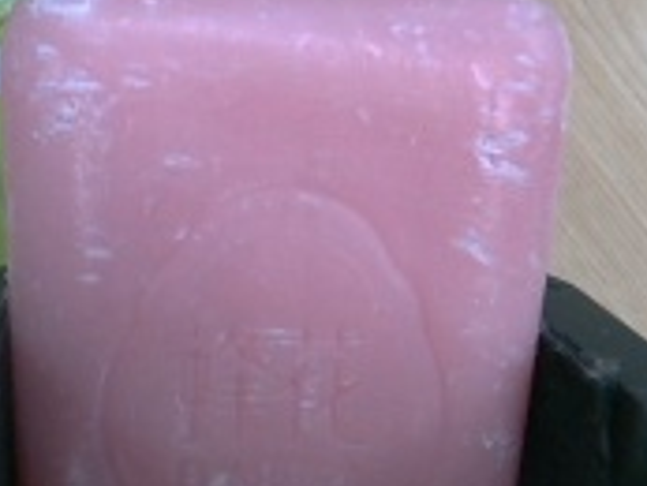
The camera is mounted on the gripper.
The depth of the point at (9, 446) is eight centimetres.
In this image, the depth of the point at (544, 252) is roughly eight centimetres.
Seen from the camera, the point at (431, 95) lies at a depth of seven centimetres.
